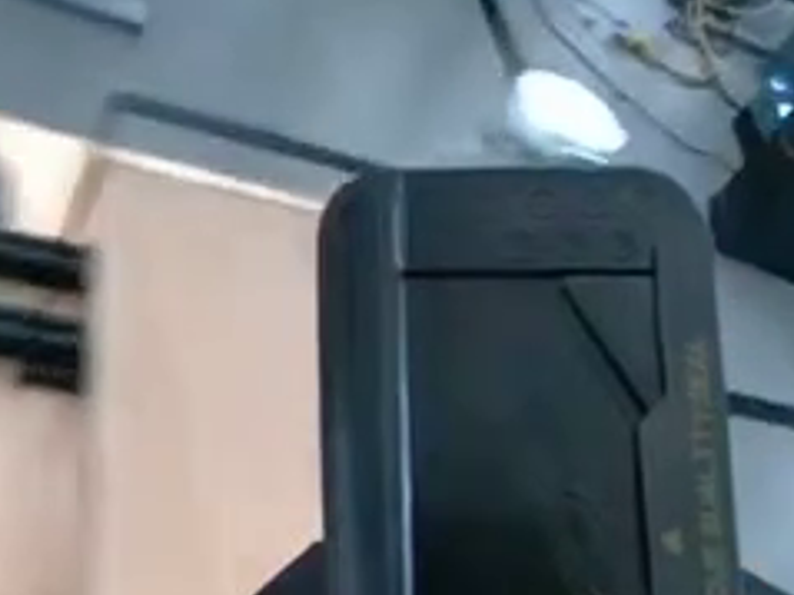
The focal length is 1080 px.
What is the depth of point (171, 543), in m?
0.347
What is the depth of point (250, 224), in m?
0.466
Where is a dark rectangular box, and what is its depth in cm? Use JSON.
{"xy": [529, 443], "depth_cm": 8.4}
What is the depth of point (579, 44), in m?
3.100
